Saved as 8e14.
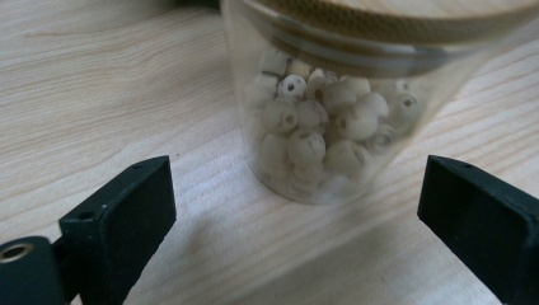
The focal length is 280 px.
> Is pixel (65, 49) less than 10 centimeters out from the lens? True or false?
False
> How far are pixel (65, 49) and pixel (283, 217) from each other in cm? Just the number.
15.1
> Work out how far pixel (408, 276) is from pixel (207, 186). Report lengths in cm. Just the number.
8.6
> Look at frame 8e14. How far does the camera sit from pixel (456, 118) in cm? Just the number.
13.4
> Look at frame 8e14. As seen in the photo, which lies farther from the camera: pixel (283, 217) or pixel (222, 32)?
pixel (222, 32)
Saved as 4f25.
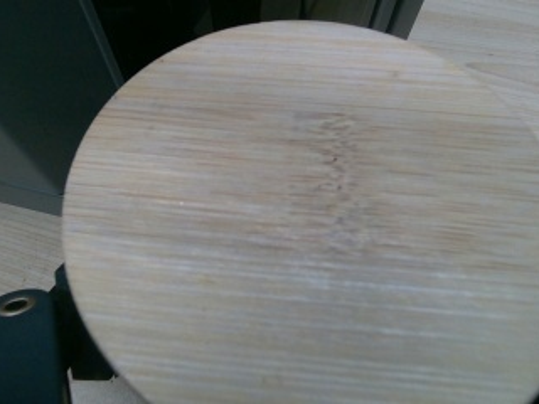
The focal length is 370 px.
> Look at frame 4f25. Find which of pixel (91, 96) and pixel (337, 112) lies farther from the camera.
pixel (91, 96)
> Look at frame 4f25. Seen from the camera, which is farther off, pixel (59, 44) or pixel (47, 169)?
pixel (47, 169)
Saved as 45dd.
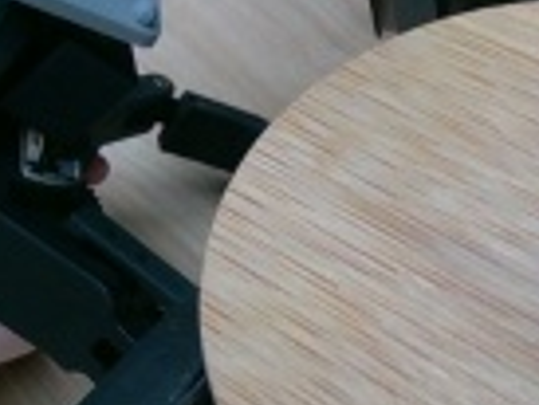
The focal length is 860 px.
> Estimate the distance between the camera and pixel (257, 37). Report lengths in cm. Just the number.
40.2
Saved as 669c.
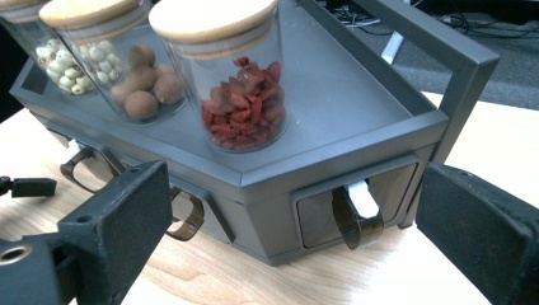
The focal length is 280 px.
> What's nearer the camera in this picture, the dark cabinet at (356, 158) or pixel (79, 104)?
dark cabinet at (356, 158)
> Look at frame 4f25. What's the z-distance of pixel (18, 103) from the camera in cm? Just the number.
7.7
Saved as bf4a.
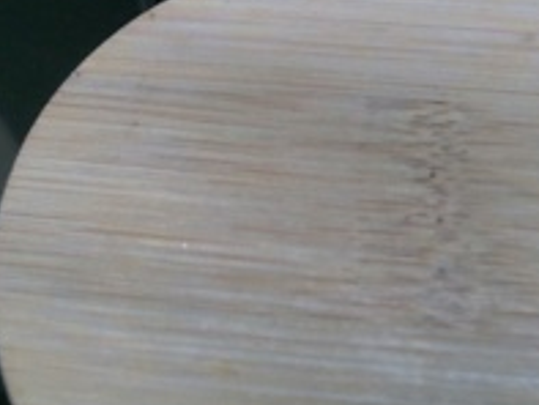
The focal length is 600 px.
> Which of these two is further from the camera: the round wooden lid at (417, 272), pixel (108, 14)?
pixel (108, 14)
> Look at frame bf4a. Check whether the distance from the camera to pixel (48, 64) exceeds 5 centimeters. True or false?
True
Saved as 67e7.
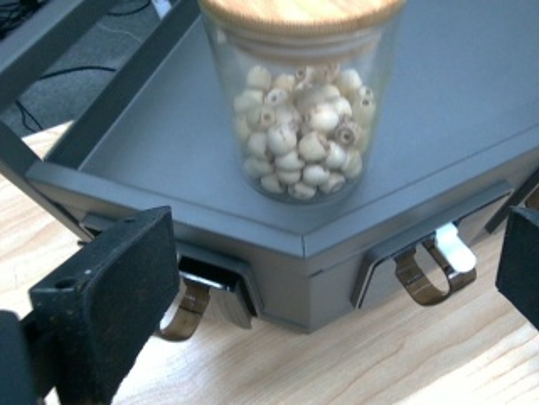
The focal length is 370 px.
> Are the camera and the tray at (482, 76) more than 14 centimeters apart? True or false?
True
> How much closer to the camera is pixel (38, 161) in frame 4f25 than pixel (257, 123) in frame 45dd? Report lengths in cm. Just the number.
23.0
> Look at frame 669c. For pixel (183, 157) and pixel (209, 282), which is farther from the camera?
pixel (209, 282)
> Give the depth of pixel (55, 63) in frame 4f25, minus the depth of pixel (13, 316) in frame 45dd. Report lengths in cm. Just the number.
-15.9
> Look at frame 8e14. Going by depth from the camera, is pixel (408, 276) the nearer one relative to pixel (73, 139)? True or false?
True
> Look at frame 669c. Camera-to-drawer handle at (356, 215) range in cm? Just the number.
16.6
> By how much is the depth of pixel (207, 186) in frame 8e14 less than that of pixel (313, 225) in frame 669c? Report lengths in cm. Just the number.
7.7
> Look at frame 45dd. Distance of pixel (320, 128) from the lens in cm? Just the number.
8.0
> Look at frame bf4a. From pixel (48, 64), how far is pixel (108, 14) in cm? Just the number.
1.3
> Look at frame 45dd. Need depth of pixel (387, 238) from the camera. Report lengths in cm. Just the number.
7.1
